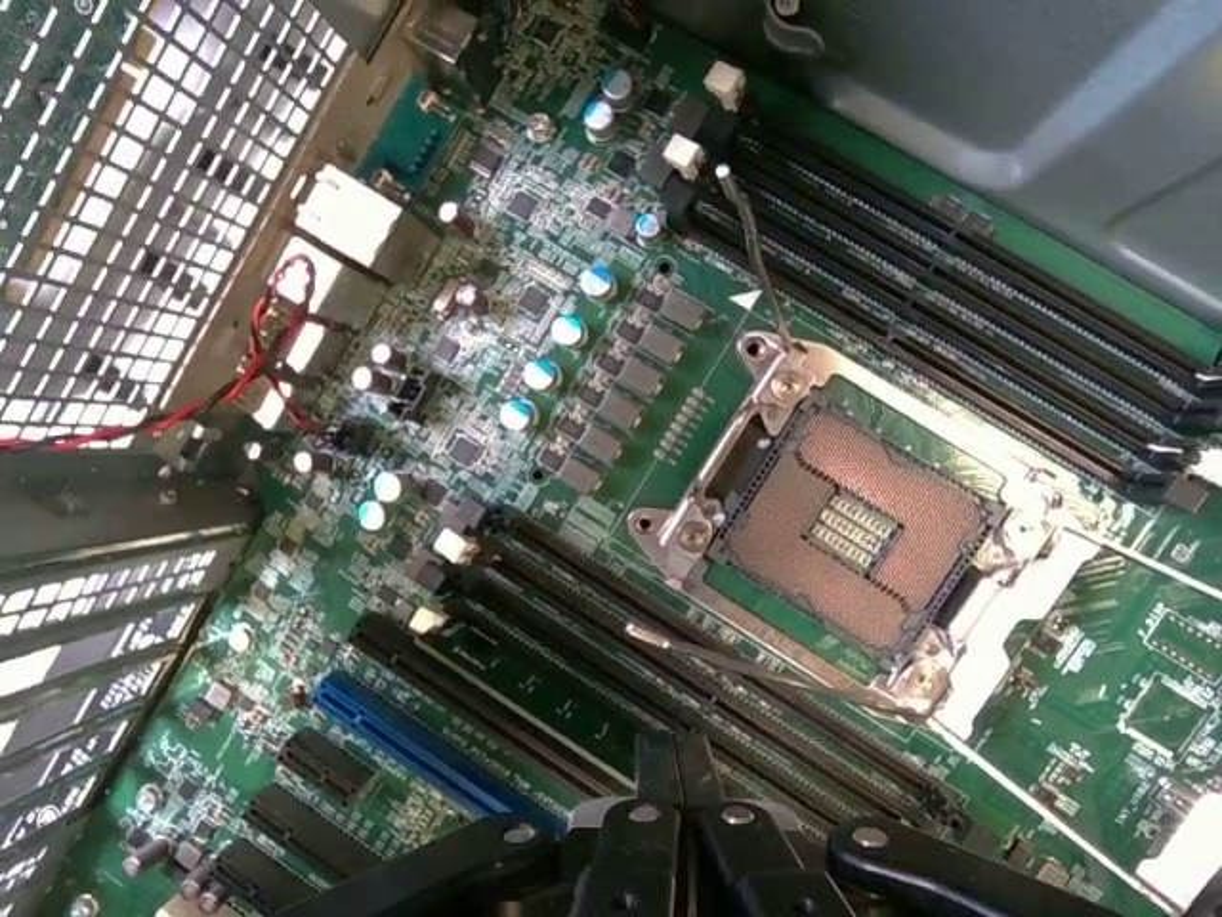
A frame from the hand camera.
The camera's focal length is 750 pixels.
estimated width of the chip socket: 5.9 centimetres.
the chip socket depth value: 20.0 centimetres.
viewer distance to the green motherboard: 19.4 centimetres.
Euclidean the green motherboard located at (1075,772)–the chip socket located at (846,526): 8.7 centimetres.
